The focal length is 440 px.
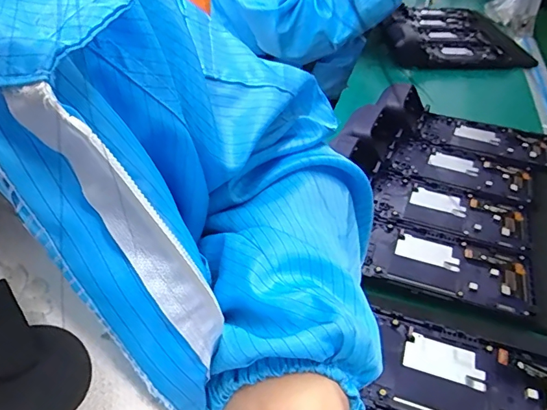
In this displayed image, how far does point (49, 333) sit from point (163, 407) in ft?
0.167

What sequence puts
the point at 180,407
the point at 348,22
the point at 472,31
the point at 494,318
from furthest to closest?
the point at 472,31, the point at 348,22, the point at 494,318, the point at 180,407

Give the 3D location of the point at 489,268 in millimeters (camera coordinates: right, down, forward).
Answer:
(194, 57, 396)

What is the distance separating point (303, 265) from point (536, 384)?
0.696 ft

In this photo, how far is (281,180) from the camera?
10.62 inches

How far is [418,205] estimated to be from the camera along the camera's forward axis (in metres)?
0.473

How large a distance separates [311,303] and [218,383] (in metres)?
0.055

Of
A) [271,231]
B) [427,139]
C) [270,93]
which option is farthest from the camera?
[427,139]

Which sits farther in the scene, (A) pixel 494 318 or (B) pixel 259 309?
(A) pixel 494 318

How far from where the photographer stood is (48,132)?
126 mm

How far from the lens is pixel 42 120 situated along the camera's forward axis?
0.405ft

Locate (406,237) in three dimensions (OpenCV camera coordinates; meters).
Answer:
(0.129, 0.032, 0.430)

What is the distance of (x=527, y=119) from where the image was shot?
0.671 metres

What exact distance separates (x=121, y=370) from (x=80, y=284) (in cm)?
4.2

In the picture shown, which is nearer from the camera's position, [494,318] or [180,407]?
[180,407]

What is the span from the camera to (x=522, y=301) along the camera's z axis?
14.59 inches

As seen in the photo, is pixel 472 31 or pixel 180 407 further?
pixel 472 31

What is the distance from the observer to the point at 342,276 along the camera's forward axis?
0.748ft

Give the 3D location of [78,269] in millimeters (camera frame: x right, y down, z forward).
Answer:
(-61, 20, 140)

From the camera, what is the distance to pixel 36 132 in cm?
12.6

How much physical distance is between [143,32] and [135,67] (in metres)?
0.015

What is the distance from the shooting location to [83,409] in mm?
154

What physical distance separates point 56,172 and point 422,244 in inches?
14.18
